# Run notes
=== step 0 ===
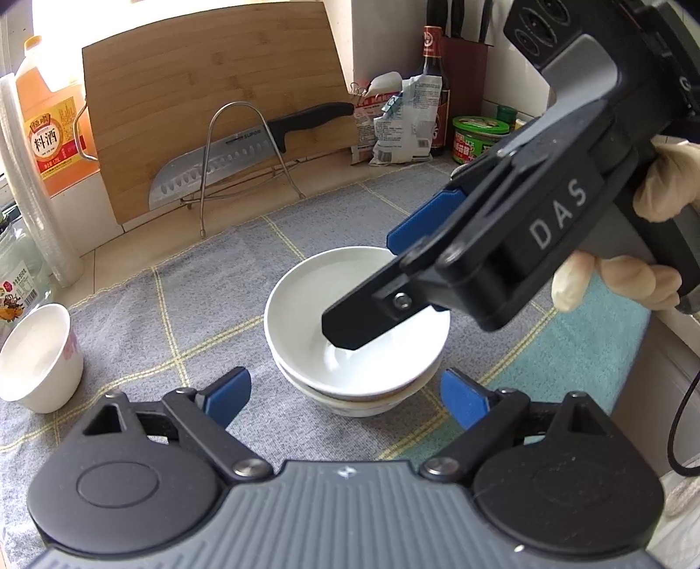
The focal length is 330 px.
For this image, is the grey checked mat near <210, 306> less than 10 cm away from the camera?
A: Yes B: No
B: No

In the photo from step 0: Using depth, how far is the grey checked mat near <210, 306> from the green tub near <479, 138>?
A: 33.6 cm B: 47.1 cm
B: 47.1 cm

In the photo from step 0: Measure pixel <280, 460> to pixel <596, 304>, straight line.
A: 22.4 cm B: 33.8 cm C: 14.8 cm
B: 33.8 cm

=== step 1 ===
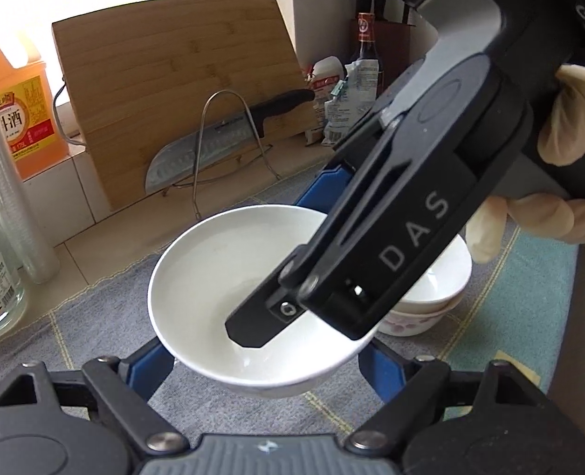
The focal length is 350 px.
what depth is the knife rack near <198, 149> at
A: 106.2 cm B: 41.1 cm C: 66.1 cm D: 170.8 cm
B: 41.1 cm

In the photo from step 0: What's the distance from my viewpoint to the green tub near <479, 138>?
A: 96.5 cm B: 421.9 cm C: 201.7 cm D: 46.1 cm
D: 46.1 cm

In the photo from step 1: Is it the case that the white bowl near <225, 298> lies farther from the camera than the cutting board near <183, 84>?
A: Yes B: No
B: No

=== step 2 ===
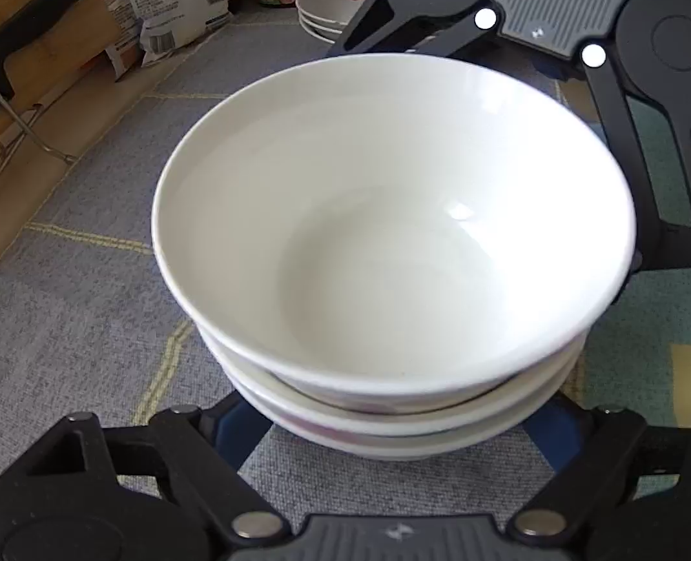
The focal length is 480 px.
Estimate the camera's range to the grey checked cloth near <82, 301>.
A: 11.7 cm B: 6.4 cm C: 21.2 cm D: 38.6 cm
C: 21.2 cm

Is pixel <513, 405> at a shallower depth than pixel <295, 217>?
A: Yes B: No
A: Yes

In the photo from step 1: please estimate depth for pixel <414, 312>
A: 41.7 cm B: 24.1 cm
B: 24.1 cm

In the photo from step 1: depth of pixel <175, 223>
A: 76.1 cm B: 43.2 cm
B: 43.2 cm

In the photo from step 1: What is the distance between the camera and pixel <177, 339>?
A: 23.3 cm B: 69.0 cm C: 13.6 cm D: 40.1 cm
C: 13.6 cm

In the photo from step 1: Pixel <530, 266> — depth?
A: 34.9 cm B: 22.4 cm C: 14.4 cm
A: 34.9 cm

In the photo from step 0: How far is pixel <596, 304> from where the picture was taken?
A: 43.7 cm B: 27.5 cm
B: 27.5 cm

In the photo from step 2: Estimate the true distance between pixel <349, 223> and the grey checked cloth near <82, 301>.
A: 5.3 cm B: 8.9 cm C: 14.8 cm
C: 14.8 cm

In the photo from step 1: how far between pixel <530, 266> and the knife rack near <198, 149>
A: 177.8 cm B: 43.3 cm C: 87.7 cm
B: 43.3 cm

